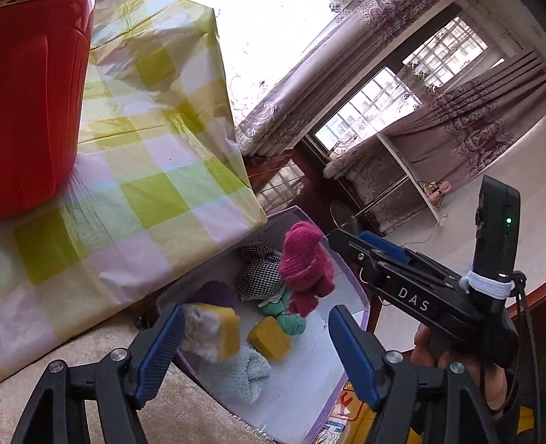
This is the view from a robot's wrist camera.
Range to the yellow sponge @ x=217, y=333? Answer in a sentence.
In camera coordinates, the yellow sponge @ x=217, y=333 has a depth of 0.205 m.
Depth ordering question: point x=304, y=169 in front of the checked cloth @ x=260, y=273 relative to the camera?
nope
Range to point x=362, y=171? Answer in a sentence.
Point x=362, y=171 is at a depth of 1.998 m.
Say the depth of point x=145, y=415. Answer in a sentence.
In camera coordinates, point x=145, y=415 has a depth of 0.084 m.
